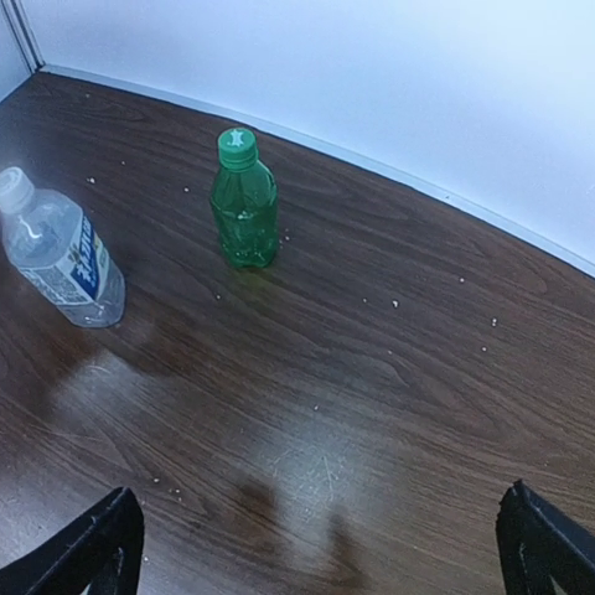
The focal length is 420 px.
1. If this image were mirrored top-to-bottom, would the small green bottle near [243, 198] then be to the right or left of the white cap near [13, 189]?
Right
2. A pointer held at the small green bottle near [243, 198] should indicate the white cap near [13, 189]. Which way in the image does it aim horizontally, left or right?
Left
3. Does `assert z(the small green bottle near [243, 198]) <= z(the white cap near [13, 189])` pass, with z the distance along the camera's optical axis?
No
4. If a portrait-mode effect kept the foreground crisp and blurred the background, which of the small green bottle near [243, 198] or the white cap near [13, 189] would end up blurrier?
The small green bottle
